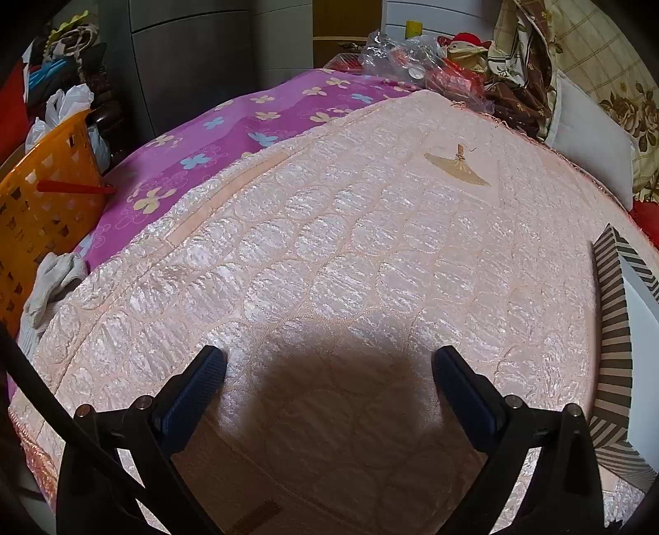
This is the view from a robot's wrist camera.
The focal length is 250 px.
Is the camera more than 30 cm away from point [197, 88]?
yes
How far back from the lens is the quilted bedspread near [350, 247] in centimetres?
14.9 cm
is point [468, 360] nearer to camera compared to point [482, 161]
yes
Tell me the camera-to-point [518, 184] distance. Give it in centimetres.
21.5 cm
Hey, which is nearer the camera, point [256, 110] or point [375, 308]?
point [375, 308]
